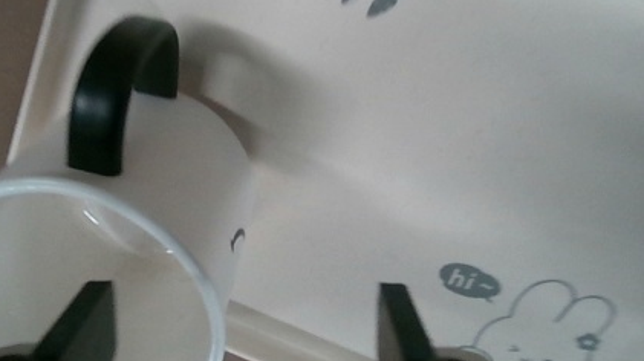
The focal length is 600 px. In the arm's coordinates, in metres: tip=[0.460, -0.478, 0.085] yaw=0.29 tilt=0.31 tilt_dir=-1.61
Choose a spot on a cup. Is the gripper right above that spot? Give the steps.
Cup: pixel (179, 181)
Where the gripper would land: (278, 172)
Error right in the image: about -0.024 m
Error up in the image: about 0.029 m
Image right, in the arm's axes = (cos(yaw), sin(yaw)) = (cos(0.29), sin(0.29)) = (0.958, 0.286)
Image up, in the arm's axes = (-sin(yaw), cos(yaw)) = (-0.286, 0.958)
Move = error right * image right + error up * image up = -0.024 * (0.958, 0.286) + 0.029 * (-0.286, 0.958) = (-0.031, 0.021) m
Target = tip + move = (0.460, -0.478) + (-0.031, 0.021) = (0.429, -0.457) m
Length of the move = sqrt((-0.031)^2 + 0.021^2) = 0.037 m
Lined up (within 0.02 m)? 0.037 >= 0.02, so no
